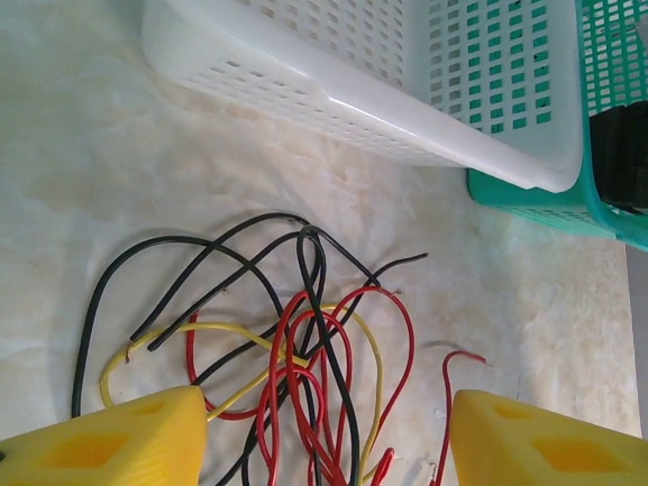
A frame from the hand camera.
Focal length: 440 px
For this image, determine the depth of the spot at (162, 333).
19.6 cm from the camera.

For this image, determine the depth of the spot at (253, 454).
22.0 cm from the camera.

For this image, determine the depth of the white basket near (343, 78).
14.0 cm from the camera.

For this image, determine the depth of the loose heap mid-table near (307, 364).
23.9 cm from the camera.

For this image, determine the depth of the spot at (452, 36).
31.4 cm from the camera.

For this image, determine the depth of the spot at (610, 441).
6.8 cm from the camera.

